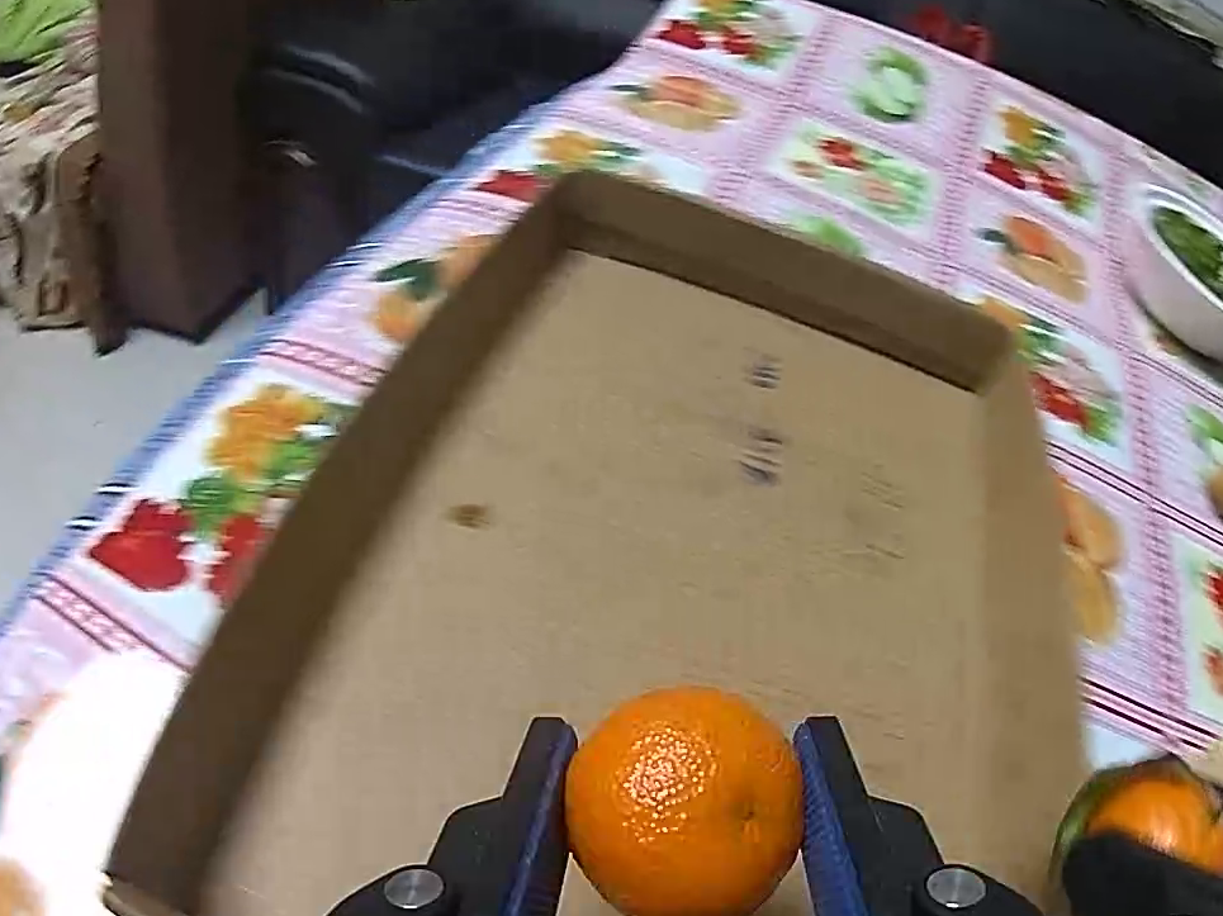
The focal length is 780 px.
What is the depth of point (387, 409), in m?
0.217
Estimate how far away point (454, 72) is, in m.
1.132
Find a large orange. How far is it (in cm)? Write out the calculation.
Pixel: (682, 791)
Opposite edges: (565, 807), (801, 807)
Span in the image = 801 − 565 = 236 px
Physical span ≈ 3.3 cm
Distance = focal length × physical span / span in the image = 780 × 3.3 / 236 = 10.9 cm
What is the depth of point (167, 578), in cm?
18.8
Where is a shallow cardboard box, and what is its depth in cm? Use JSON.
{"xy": [682, 442], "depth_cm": 26.2}
